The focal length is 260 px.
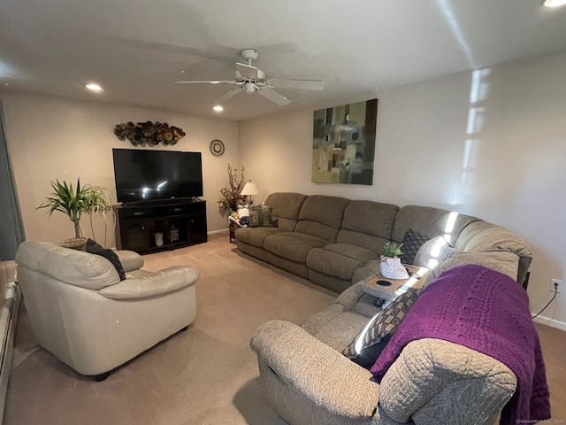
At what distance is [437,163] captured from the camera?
2.99m

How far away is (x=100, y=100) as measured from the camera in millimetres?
3891

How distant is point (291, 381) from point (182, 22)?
222 cm

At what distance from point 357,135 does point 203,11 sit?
253 cm

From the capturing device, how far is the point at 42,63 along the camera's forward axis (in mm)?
2490

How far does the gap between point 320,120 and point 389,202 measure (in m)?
1.62

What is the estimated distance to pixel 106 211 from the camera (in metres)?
4.25

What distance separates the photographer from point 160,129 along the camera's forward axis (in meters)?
4.52

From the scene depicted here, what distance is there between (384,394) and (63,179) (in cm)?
477

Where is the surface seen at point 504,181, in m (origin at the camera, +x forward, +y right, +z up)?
(2.54, 2.13, 0.30)

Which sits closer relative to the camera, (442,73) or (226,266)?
(442,73)

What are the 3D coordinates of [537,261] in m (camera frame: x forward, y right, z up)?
(2.43, 2.35, -0.45)

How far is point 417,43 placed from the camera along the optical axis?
2092 millimetres

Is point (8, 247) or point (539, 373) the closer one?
point (539, 373)

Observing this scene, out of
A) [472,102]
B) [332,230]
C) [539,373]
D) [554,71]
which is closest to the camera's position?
[539,373]

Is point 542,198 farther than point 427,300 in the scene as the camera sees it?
Yes

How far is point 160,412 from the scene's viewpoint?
156cm

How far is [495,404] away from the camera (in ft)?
2.17

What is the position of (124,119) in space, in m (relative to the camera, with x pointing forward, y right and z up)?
(4.25, -2.56, 1.49)

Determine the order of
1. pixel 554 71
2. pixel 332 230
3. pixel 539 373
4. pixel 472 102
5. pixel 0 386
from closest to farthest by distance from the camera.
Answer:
pixel 539 373, pixel 0 386, pixel 554 71, pixel 472 102, pixel 332 230

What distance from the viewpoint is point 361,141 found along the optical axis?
11.9ft

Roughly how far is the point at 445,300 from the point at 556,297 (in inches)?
94.9

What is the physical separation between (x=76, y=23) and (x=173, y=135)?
2.94 meters
